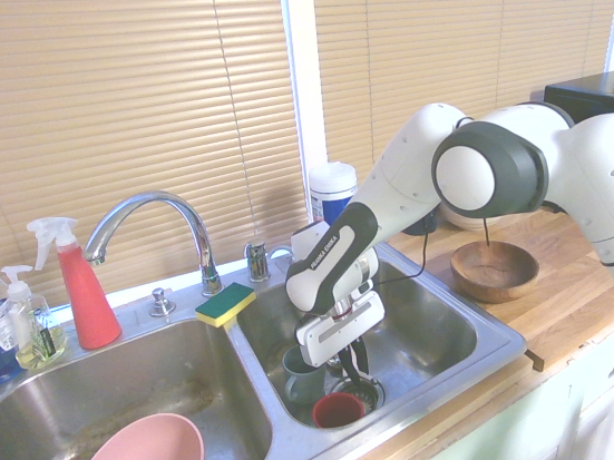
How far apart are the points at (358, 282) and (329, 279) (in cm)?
10.2
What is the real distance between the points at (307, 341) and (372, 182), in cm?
37.5
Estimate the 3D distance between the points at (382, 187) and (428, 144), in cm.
9.8
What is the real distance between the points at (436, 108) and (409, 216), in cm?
15.7
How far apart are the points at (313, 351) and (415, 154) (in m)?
0.469
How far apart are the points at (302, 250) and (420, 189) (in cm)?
33.0
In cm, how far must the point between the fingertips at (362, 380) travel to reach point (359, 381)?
1.6
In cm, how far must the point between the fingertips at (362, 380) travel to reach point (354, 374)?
3.0
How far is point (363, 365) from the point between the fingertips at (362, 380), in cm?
3.5
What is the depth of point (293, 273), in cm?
72.3
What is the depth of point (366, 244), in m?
0.629
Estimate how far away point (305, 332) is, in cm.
82.6
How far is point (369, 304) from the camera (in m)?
0.921
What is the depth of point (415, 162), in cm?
56.3
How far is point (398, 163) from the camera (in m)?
0.582
